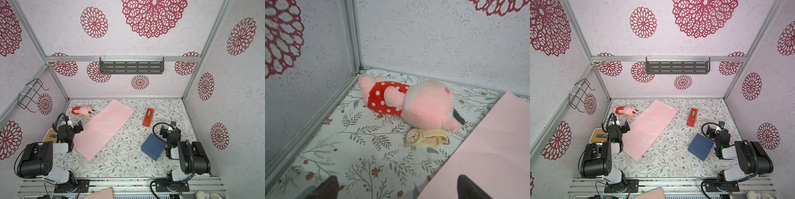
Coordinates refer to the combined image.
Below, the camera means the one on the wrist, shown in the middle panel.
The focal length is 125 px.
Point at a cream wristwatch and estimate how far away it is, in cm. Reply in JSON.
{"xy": [424, 137], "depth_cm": 21.9}
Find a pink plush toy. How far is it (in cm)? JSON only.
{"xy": [411, 104], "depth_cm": 20.2}
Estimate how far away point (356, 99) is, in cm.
31.7
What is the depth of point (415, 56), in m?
0.422
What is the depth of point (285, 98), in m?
0.248
